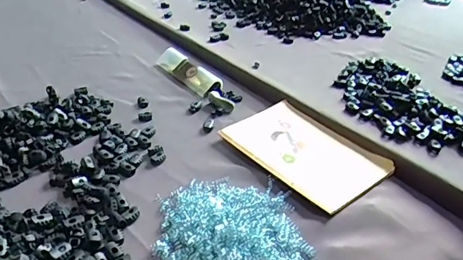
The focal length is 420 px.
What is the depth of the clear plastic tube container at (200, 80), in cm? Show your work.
Endpoints: (168, 47), (227, 113)
True span ~ 15.7 cm
Span in pixels = sqrt((227 - 168)**2 + (113 - 47)**2) = 89 px
Distance = focal length * true span / span in pixels = 420 * 15.7 / 89 = 74.1 cm
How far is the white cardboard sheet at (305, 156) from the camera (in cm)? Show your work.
Endpoints: (218, 132), (394, 169)
True span ~ 25.5 cm
Span in pixels = sqrt((394 - 218)**2 + (169 - 132)**2) = 180 px
Distance = focal length * true span / span in pixels = 420 * 25.5 / 180 = 59.5 cm
